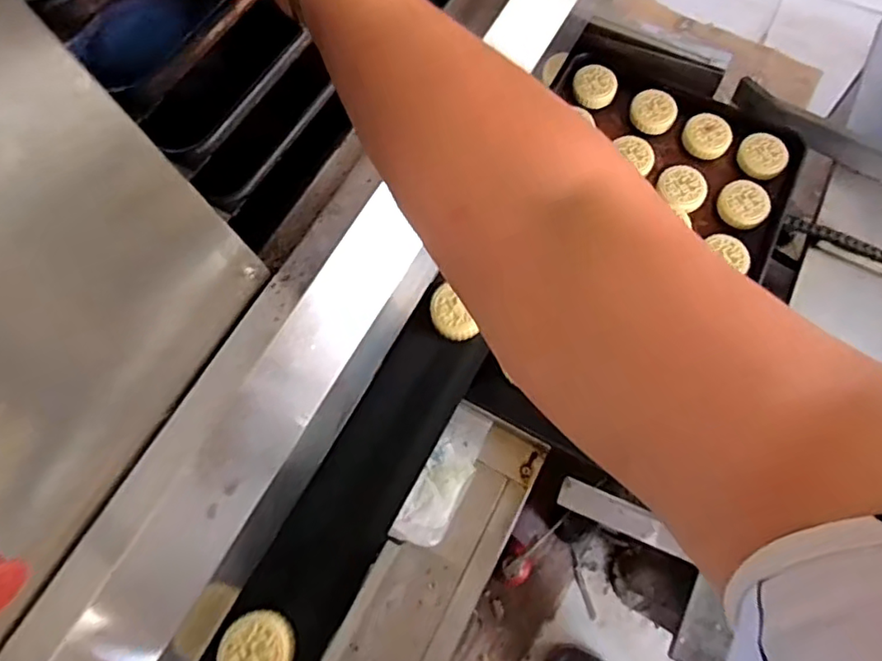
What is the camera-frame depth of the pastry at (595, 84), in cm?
97.0
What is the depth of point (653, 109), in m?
0.95
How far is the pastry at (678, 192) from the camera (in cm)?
90.0
